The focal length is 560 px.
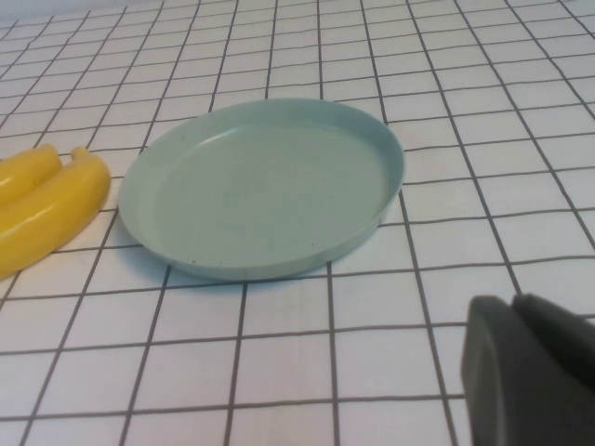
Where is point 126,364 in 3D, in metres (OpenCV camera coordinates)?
(-0.087, 0.067, 0.294)

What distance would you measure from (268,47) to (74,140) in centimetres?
21.5

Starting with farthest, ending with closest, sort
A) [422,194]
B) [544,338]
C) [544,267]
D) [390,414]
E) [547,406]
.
1. [422,194]
2. [544,267]
3. [390,414]
4. [544,338]
5. [547,406]

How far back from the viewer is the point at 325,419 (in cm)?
25.4

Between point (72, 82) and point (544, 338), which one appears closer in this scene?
point (544, 338)

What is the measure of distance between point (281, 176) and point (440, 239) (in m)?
0.12

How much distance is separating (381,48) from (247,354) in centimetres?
36.2

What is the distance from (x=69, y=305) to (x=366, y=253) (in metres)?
0.18

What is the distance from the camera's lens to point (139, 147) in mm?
457

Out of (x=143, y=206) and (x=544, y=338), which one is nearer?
(x=544, y=338)

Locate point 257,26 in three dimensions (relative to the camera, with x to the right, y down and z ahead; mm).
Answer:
(-41, -229, 623)

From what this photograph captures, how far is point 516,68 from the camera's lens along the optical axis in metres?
0.47

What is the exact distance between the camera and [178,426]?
262 millimetres

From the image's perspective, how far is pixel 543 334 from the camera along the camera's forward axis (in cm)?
9.7

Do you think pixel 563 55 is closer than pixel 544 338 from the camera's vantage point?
No

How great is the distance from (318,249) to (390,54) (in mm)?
273

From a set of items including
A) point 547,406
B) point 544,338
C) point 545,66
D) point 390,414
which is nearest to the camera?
point 547,406

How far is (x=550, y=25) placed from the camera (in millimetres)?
527

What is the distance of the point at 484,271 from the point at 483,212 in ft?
0.17

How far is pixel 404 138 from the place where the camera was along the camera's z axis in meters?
0.42

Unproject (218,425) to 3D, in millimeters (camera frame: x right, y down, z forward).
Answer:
(-36, 87, 260)

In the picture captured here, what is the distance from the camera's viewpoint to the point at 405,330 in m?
0.28

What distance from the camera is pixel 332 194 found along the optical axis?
37.2 cm
